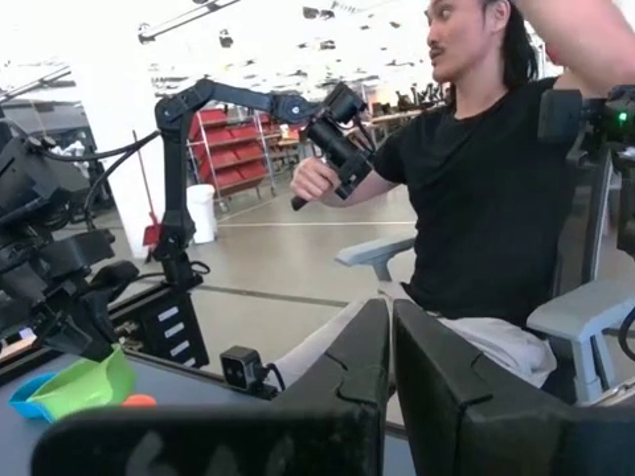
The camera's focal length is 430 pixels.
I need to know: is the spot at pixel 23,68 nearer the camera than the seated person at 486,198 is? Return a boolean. false
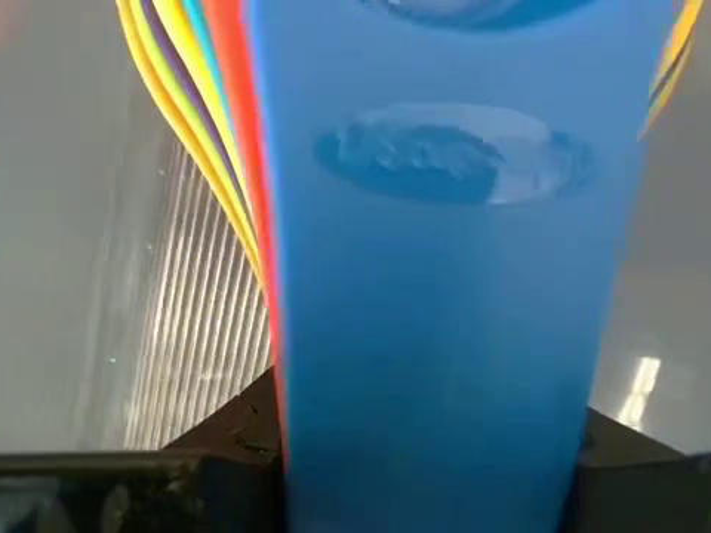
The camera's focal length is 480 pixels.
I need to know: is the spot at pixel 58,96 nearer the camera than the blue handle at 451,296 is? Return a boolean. false
